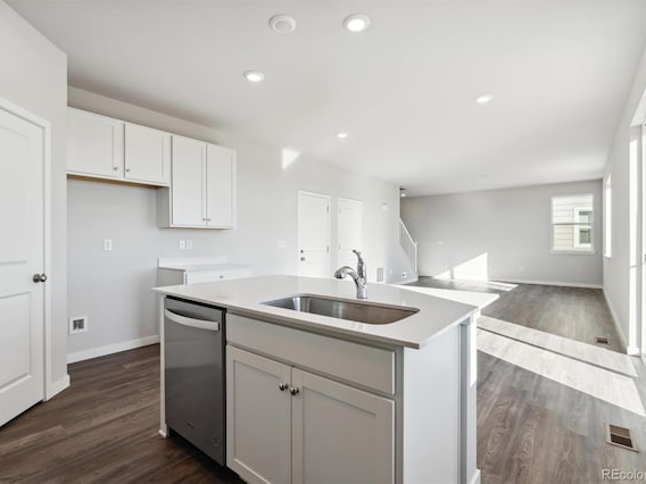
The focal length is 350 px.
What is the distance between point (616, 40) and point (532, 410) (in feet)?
8.79

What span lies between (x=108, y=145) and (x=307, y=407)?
306 centimetres

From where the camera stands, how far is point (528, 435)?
2.09 metres

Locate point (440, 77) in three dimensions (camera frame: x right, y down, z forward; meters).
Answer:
(1.03, -1.44, 3.08)

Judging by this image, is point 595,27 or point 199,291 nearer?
point 199,291

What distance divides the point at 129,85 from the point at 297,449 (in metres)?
3.35

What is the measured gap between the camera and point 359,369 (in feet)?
3.81

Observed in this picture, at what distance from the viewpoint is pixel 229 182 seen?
4.27 m

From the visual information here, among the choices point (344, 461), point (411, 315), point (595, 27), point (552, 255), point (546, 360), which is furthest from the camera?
point (552, 255)

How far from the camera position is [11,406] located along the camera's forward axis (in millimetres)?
2146

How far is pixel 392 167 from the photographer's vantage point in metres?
6.80

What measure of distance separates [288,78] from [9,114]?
6.66 ft

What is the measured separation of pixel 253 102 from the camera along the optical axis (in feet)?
11.8

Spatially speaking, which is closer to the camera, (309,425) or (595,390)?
(309,425)

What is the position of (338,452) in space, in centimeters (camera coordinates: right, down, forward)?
(5, 75, 123)

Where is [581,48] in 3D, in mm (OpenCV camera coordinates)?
(1920, -1443, 2652)

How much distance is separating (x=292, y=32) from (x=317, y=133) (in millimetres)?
2280

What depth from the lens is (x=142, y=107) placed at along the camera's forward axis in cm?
367

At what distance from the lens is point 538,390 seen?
2699 mm

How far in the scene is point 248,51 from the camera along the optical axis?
2.63 metres

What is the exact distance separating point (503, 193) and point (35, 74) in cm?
986

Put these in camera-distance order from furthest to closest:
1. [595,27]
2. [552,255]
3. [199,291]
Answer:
[552,255]
[595,27]
[199,291]

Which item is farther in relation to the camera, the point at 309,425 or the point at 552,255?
the point at 552,255
